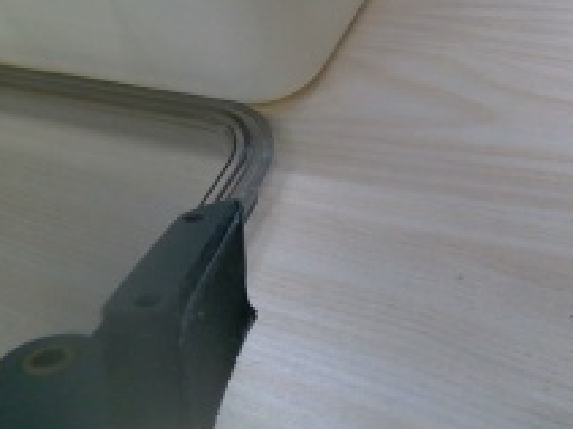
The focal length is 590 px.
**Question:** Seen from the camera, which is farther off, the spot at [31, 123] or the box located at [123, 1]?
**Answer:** It's the spot at [31, 123].

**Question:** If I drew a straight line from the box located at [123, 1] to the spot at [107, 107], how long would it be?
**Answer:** Somewhere around 5.2 cm.

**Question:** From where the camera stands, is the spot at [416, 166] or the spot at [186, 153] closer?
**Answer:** The spot at [416, 166], it seems.

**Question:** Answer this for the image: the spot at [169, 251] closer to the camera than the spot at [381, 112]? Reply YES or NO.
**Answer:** YES

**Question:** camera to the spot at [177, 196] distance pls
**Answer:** The spot at [177, 196] sits about 20.1 cm away.

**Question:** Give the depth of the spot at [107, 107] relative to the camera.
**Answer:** Looks like 24.0 cm.

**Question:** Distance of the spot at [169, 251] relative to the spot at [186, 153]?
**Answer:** Around 13.5 cm, point to point.

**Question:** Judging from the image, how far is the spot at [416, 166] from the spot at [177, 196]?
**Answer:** Straight line: 7.9 cm.

